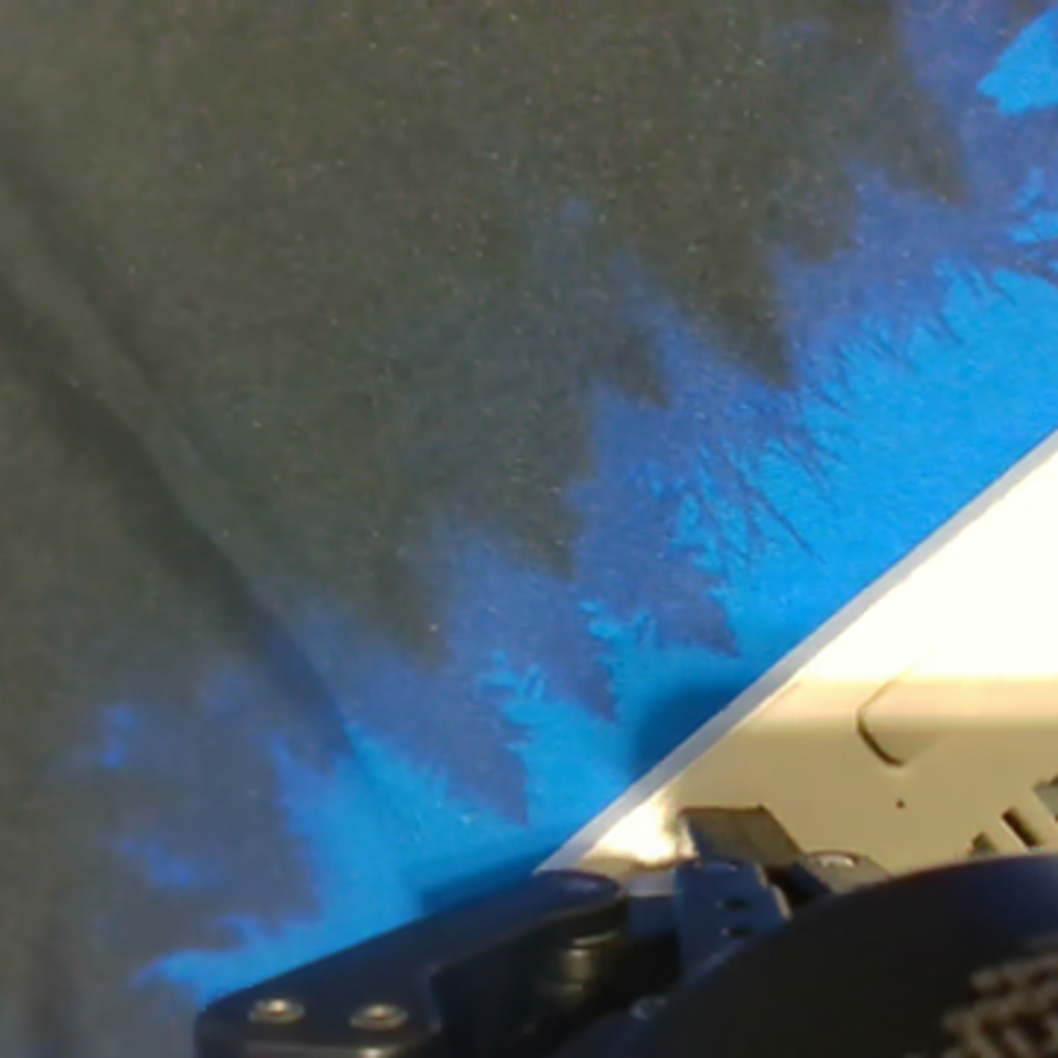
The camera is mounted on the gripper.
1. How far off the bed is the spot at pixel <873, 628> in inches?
~1.0 in
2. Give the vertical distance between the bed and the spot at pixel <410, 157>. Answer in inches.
~0.0 in
